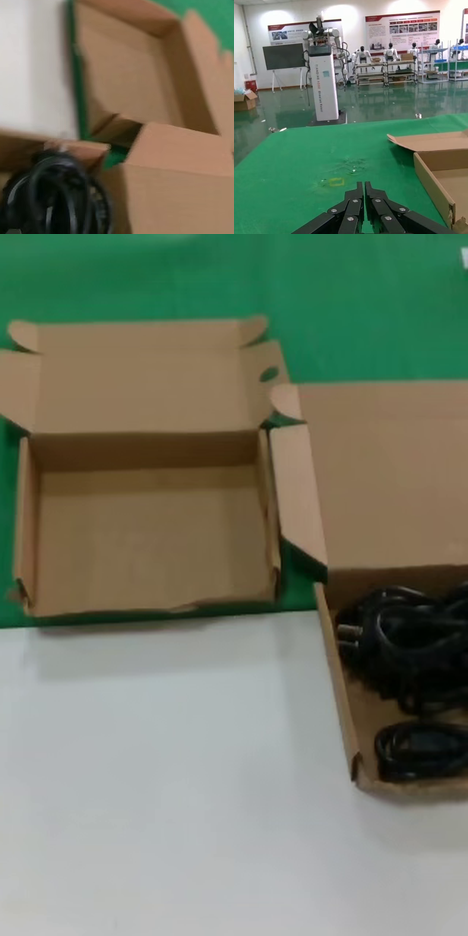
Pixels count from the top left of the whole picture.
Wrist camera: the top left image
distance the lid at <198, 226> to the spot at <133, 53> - 0.282 m
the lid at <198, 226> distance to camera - 0.342 m
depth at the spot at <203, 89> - 0.499 m
